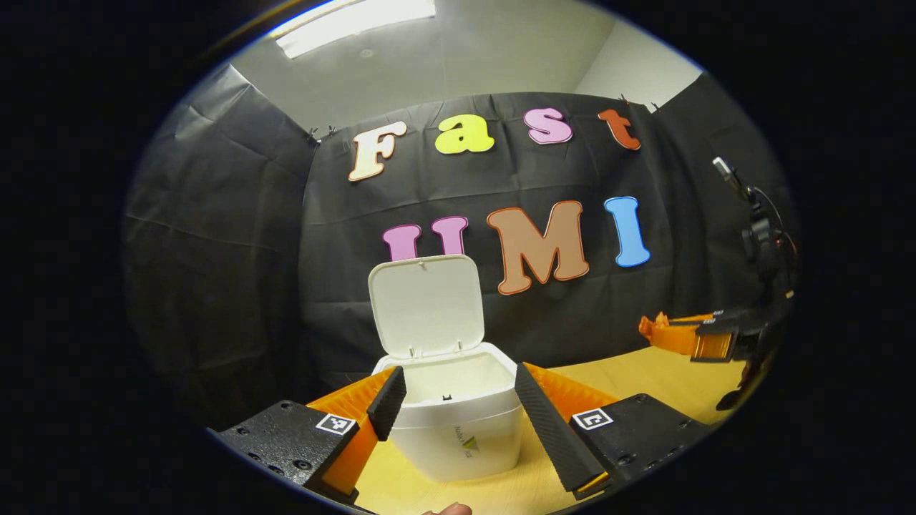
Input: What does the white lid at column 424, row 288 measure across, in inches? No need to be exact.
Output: I'd estimate 7 inches.
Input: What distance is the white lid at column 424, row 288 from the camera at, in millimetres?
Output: The depth is 369 millimetres.
